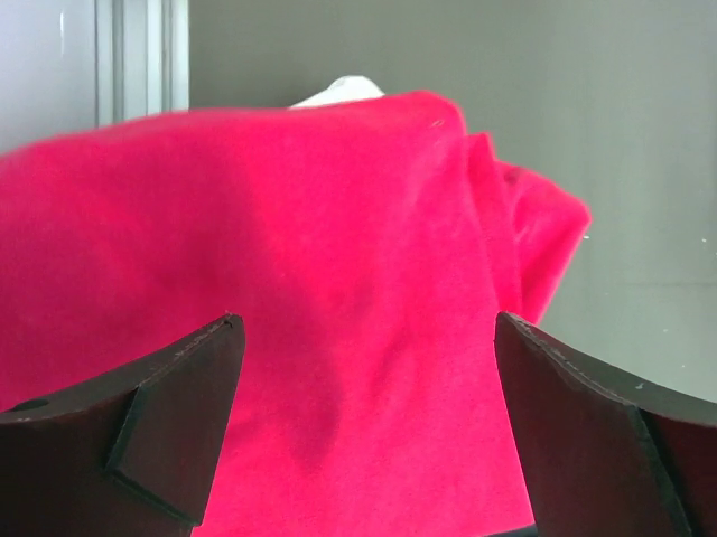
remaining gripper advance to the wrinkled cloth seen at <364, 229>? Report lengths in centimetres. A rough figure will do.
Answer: Around 5 centimetres
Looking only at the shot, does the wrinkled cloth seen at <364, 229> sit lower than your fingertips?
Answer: No
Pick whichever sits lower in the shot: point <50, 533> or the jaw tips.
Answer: Point <50, 533>
